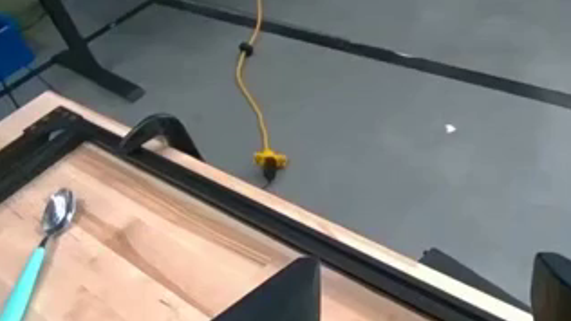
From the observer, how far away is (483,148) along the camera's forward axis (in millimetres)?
1805

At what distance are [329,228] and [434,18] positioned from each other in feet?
6.971

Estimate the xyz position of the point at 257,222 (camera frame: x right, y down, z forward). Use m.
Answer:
(-0.025, 0.062, 0.590)

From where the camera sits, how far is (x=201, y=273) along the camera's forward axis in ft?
1.886

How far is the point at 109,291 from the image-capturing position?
1.948 ft

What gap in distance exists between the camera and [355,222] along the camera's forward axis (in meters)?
1.732

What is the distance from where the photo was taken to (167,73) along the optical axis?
2775 mm

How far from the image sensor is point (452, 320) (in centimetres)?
44.2

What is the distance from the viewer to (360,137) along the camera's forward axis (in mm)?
2024

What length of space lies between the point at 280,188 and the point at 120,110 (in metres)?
1.000

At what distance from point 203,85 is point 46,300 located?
6.676 ft

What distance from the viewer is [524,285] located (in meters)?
1.394

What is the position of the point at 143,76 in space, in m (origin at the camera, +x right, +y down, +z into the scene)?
(-0.630, -0.381, 2.803)

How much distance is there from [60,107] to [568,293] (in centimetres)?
86.4

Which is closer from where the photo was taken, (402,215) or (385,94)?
(402,215)

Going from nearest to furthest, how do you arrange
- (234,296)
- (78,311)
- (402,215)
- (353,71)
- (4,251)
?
(234,296) → (78,311) → (4,251) → (402,215) → (353,71)

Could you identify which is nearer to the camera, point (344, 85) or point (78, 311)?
point (78, 311)

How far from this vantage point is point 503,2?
242.8cm

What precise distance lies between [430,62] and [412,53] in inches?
4.19

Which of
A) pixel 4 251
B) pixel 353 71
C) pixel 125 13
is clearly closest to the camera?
pixel 4 251

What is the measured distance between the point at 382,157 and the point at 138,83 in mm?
1322

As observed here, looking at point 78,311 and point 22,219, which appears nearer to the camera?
point 78,311

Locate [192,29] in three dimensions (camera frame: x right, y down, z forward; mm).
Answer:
(-446, -649, 3029)
